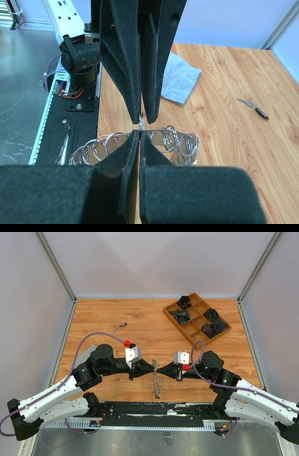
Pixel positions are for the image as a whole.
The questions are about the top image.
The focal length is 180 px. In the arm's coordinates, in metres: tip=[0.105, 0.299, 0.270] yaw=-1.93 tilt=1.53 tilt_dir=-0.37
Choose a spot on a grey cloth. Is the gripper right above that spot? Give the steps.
Grey cloth: pixel (180, 81)
Spot straight below the gripper: (121, 201)
Error right in the picture ~ 0.145 m
Error up in the picture ~ 0.331 m
Picture right, in the arm's axes = (cos(yaw), sin(yaw)) = (cos(-1.93), sin(-1.93)) = (-0.352, -0.936)
Picture up, in the arm's axes = (-sin(yaw), cos(yaw)) = (0.936, -0.352)
Move = error right * picture right + error up * picture up = 0.145 * (-0.352, -0.936) + 0.331 * (0.936, -0.352) = (0.259, -0.252) m
Target = tip + move = (0.105, 0.299) + (0.259, -0.252) = (0.364, 0.047) m
Length of the move = sqrt(0.259**2 + (-0.252)**2) = 0.361 m
Lined up (within 0.02 m)? 0.361 >= 0.02, so no
